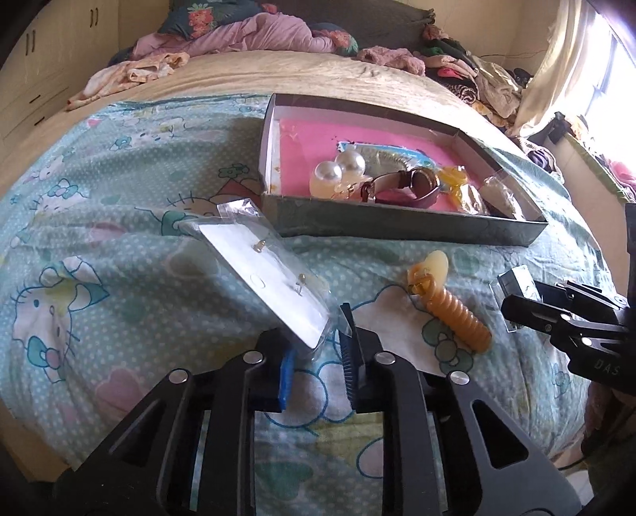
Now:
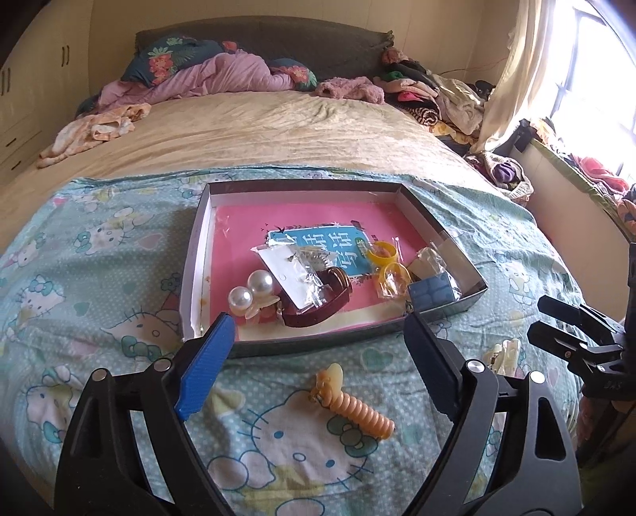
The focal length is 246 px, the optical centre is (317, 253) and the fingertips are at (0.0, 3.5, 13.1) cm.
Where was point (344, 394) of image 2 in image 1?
[446, 290]
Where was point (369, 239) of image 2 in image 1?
[437, 165]
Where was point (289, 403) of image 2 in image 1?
[381, 300]
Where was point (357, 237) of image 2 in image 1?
[425, 160]
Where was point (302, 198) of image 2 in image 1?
[367, 122]
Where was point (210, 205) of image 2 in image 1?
[274, 115]
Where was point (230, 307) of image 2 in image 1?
[314, 183]
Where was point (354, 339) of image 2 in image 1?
[444, 238]
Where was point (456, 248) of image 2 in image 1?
[517, 184]
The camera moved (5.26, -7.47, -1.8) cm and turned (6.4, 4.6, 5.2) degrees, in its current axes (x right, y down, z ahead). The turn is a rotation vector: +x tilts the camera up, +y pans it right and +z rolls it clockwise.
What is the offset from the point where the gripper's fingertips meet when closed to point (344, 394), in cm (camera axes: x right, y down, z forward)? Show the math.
Match in image 1: (446, 290)
Lens distortion: too large to triangulate
Depth ~ 16.3 cm
Right of the camera ~ 2.1 cm
Down from the camera ~ 10.8 cm
Offset = (right, down, depth) - fingertips = (2.1, 10.8, 16.3) - (0.0, 3.5, 13.1) = (2.1, 7.3, 3.2) cm
Is that point where the fingertips would close? no
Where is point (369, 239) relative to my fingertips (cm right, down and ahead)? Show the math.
Match in image 1: (437, 165)
Lens distortion: too large to triangulate
Depth ~ 31.0 cm
Right of the camera ~ 6.7 cm
Down from the camera ~ -1.8 cm
Offset = (right, down, depth) - fingertips = (6.7, -1.8, 31.0) - (0.0, 3.5, 13.1) = (6.7, -5.3, 17.9) cm
Is that point where the fingertips would close? no
